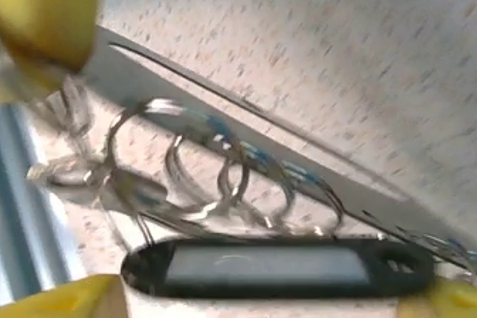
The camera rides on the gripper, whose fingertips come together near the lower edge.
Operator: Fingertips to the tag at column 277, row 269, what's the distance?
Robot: 2 cm
